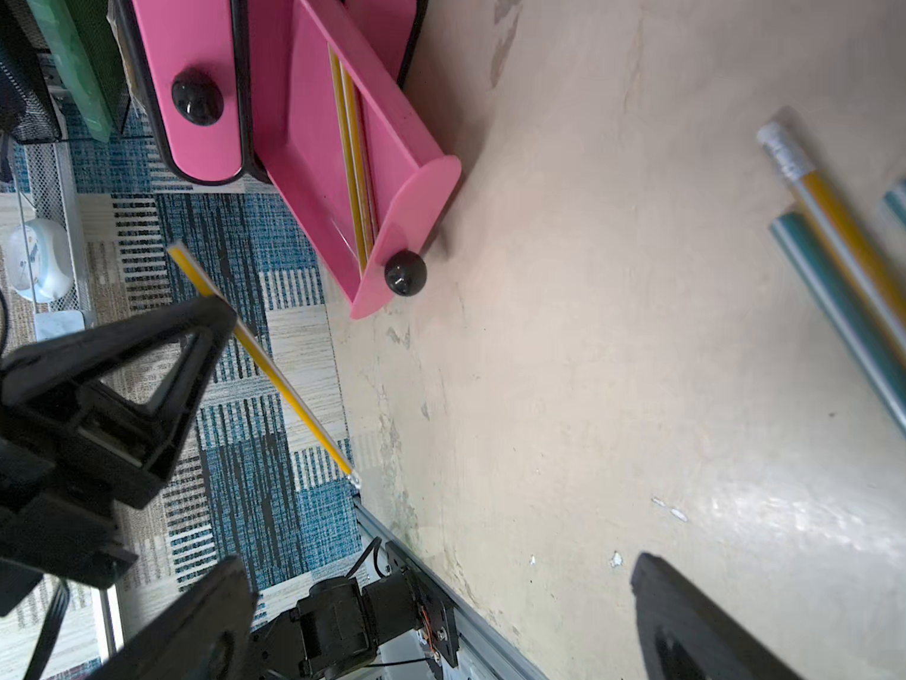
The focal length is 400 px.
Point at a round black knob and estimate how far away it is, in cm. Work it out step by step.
Pixel: (198, 98)
Opposite edges: (181, 114), (213, 82)
Size in pixels = sqrt((213 - 181)^2 + (114 - 82)^2) = 45 px
Real size: about 3.0 cm
Distance = focal length * real size / size in pixels = 400 * 3.0 / 45 = 26.7 cm
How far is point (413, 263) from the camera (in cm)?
28.4
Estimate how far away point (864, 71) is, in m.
0.107
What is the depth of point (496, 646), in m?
0.352
